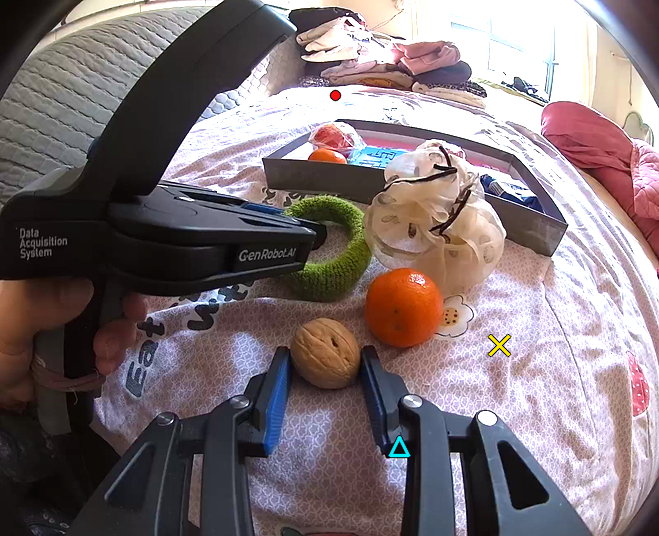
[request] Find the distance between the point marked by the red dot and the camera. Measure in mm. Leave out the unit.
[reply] 647
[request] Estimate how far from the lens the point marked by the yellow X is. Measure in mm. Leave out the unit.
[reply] 119
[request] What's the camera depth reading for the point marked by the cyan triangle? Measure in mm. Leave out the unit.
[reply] 62
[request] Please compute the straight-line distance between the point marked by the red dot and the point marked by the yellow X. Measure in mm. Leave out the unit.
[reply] 848
